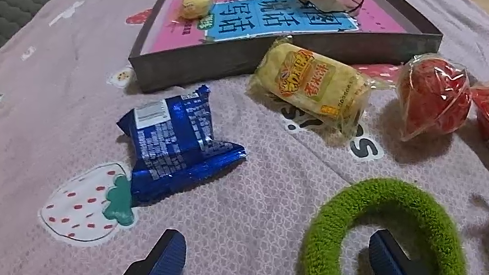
**Going sideways from the right border of the picture to the yellow snack pack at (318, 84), would the path cross the blue snack packet at (177, 151)'s horizontal position?**
no

**In a mirror-image copy of this picture, where would the blue snack packet at (177, 151) be relative to the yellow snack pack: right or left?**
right

**Using screen coordinates where y increases downward, is the dy needed to move a cursor from the blue snack packet at (177, 151) to the yellow snack pack negative or positive?**
negative

